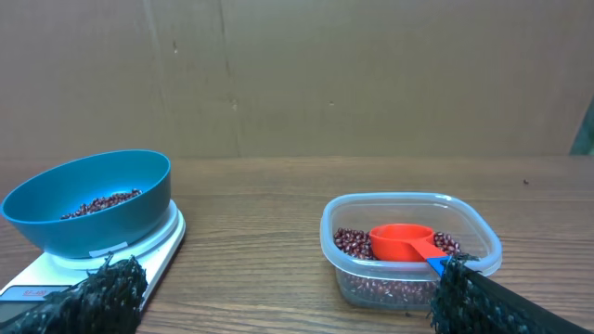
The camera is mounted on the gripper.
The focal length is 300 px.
Current distance from fingertips to the scoop at (x=405, y=244), in meters?
Roughly 0.219 metres.
How big is the gap between the gripper tips and the bowl at (x=104, y=174), in meters?
Roughly 0.418 metres.
